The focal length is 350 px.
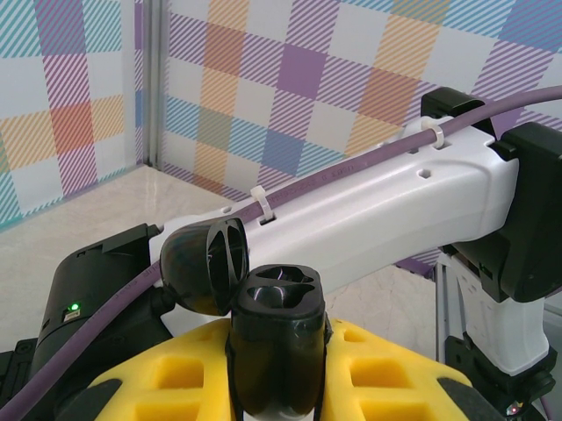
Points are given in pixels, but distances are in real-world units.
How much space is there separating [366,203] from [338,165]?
2.7cm

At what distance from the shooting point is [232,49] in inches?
28.18

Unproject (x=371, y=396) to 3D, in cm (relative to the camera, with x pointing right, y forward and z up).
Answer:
(1.6, 5.8, -3.1)

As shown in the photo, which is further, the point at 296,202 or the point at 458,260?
the point at 458,260

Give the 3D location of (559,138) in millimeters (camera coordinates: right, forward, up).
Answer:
(128, 154, 33)

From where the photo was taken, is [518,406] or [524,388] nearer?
[524,388]

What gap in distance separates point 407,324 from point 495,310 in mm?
311

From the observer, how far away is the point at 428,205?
0.164 m

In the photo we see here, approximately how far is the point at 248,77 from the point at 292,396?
73.8 centimetres

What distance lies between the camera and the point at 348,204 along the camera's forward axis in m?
0.160

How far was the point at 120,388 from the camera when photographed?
60 mm

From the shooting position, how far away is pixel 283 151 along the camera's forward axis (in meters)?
0.773

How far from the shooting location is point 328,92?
68.2 cm

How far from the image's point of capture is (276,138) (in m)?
0.765

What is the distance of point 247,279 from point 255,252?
0.228 ft

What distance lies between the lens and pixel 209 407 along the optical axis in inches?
2.23

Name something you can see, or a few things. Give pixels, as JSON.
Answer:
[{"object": "charging case", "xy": [277, 307]}]

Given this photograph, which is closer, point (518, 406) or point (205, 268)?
point (205, 268)
